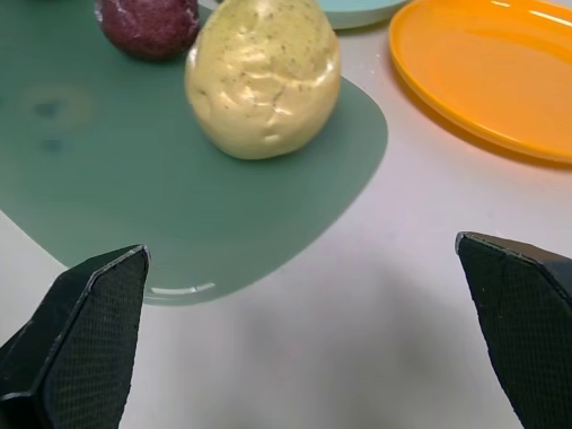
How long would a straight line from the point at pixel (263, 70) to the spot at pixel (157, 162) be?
0.078 meters
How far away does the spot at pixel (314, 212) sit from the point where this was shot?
0.219 meters
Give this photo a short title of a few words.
Open gripper above a colourful table
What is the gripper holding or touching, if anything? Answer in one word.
Nothing
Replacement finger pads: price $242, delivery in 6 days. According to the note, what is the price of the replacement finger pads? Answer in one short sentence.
The replacement finger pads are priced at $242.
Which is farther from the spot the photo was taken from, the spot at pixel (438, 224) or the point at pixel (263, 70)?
The spot at pixel (438, 224)
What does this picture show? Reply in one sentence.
A rounded yellow item and a dark purplish-red one sit on a green surface on a white table, with an orange plate nearby and two dark gripper jaws in the foreground.
